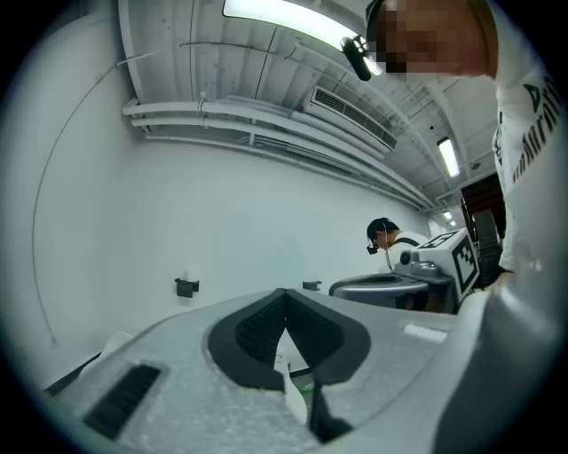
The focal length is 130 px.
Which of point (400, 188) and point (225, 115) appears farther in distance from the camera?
point (400, 188)

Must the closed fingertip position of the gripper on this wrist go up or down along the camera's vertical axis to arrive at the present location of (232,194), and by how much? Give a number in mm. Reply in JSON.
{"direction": "up", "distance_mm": 375}

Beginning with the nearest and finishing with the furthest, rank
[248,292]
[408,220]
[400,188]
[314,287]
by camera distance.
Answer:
[248,292], [314,287], [400,188], [408,220]

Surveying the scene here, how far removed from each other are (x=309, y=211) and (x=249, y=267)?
36.43 inches

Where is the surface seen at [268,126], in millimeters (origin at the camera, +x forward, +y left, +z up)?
(1405, 197, 1200)

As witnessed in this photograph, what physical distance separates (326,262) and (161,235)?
1.753 meters

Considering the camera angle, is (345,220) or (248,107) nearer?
(248,107)

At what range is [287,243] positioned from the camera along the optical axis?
4.615ft

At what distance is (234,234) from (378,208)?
2.351m

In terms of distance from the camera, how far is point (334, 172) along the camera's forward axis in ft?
5.774

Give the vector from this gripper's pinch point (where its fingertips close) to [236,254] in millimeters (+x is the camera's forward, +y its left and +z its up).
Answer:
(1103, 465, -232)

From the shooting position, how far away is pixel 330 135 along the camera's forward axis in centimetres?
125.8

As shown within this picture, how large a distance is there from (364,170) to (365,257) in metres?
1.247

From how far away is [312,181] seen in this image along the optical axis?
1735mm

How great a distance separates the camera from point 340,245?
162.0 cm

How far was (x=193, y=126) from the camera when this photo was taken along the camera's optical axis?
1.361 m

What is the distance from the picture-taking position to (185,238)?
108.6cm

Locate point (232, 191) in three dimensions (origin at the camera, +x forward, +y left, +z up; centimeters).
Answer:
(135.3, 55.1, 35.3)

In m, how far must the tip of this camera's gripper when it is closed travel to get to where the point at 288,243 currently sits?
1.309

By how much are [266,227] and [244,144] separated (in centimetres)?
105.2

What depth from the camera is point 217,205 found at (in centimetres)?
126.8

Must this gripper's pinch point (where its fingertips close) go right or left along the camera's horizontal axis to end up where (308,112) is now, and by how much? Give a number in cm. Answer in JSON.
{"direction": "right", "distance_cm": 23.4}

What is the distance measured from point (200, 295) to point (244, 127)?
1.686m

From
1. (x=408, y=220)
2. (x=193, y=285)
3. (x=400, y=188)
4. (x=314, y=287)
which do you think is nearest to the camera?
(x=193, y=285)

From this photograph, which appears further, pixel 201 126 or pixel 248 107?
pixel 201 126

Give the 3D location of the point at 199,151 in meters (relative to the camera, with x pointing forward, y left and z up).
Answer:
(1.330, 1.025, 0.888)

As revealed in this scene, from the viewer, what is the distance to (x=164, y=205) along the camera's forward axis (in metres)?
1.081
